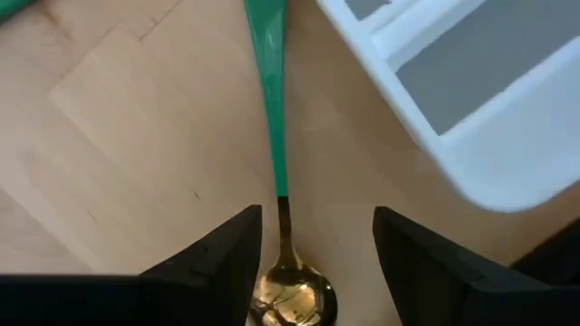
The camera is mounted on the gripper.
[request] How far should the hand move laterally to line up with the green-handled spoon seen at [270, 100]?
[reply] Left by 0.019 meters.
[request] In the gripper's frame, where vertically is the green-handled spoon seen at [270, 100] compared with the gripper's line of pointing?
[reply] Up by 0.039 meters.
[request] How far ahead of the fingertips, along the gripper's axis, is the green-handled spoon seen at [270, 100]?
[reply] 0.025 meters.
